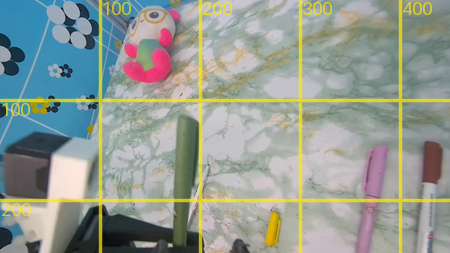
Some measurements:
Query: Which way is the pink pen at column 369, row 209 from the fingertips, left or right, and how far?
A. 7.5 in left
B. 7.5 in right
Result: B
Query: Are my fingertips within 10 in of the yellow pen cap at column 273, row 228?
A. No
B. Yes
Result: B
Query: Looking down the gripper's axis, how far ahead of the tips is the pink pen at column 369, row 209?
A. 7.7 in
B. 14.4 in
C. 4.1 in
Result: C
